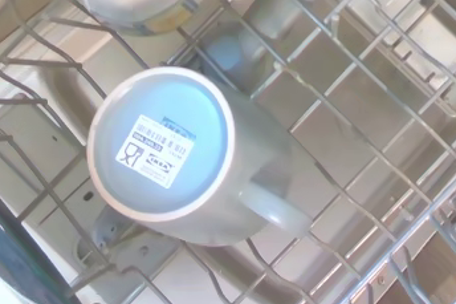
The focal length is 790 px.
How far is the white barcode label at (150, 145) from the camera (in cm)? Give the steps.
Real span ≈ 3.2 cm
Edges: (130, 133), (184, 164)
Apparent span = √((184 - 130)² + (164 - 133)²) = 62 px
Depth = focal length · real span / apparent span = 790 · 3.2 / 62 = 40.8 cm
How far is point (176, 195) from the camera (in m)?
0.374
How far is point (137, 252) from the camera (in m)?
0.695
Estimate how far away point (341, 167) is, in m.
0.790
